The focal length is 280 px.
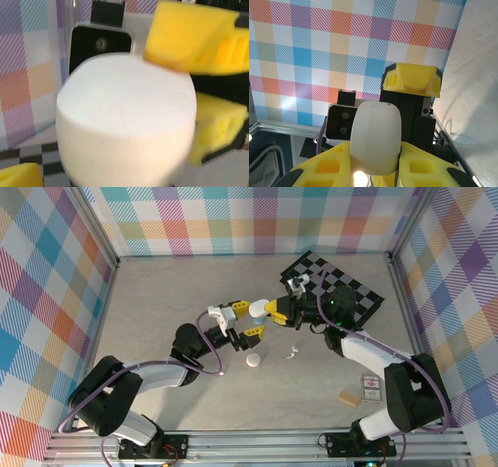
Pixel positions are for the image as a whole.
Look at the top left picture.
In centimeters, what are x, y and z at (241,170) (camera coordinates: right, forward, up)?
(23.3, 54.3, -15.4)

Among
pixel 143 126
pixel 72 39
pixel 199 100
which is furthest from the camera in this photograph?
pixel 72 39

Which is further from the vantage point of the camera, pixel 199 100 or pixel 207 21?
pixel 199 100

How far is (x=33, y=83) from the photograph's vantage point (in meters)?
0.74

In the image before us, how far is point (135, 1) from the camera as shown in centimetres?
72.3

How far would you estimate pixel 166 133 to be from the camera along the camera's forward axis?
6.9 centimetres

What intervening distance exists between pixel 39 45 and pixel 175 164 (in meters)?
0.72

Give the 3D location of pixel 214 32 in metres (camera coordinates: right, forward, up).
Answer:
(0.032, 0.096, 0.022)

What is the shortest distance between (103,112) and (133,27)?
0.12 m

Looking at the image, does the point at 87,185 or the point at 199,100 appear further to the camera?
the point at 199,100

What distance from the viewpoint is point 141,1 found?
2.344 feet

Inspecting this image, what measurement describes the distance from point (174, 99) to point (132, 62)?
2.4 centimetres

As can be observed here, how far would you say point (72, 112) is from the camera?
71 mm

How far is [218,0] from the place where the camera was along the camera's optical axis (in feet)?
0.50

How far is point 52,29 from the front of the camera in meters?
0.77

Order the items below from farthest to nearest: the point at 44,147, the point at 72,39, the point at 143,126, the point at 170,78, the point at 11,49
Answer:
the point at 11,49 → the point at 44,147 → the point at 72,39 → the point at 170,78 → the point at 143,126

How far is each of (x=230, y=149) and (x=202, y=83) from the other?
4.4cm

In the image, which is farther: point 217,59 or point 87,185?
point 217,59

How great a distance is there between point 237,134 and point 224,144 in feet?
0.04

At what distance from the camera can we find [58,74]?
82.2cm

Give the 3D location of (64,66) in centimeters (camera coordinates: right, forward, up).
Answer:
(-18.0, 84.2, 8.1)

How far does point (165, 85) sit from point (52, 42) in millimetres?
739

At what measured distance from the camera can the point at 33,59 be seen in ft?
2.38
